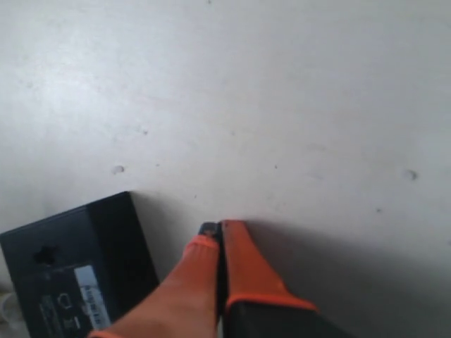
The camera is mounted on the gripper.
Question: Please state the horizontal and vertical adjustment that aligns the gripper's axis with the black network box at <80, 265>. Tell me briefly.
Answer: Shift it 4.8 centimetres left and 0.4 centimetres down.

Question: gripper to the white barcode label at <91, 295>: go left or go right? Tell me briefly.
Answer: Left, no doubt.

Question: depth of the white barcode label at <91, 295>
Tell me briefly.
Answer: Around 11.8 centimetres.

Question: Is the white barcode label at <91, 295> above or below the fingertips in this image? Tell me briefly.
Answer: The white barcode label at <91, 295> appears below the fingertips in the image.

